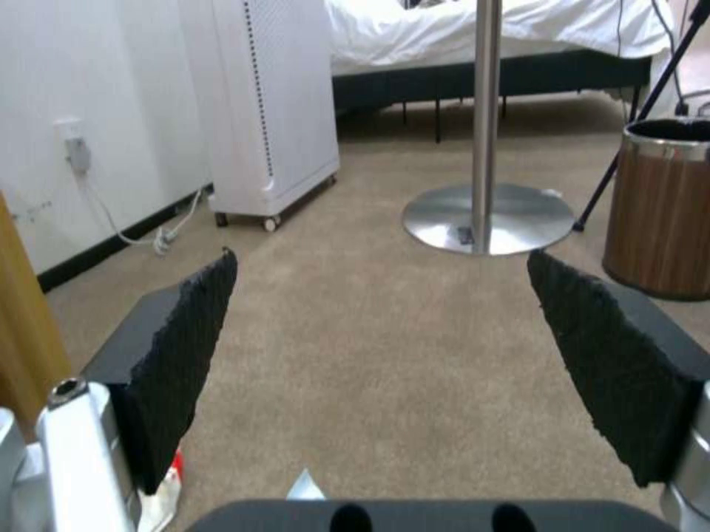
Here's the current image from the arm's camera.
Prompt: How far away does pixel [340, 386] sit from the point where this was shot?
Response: 70.1 cm

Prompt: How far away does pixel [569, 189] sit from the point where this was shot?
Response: 137.1 cm

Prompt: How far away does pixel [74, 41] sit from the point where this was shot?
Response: 121.9 cm

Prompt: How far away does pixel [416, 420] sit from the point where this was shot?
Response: 61.7 cm

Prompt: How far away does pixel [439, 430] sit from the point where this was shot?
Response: 59.6 cm

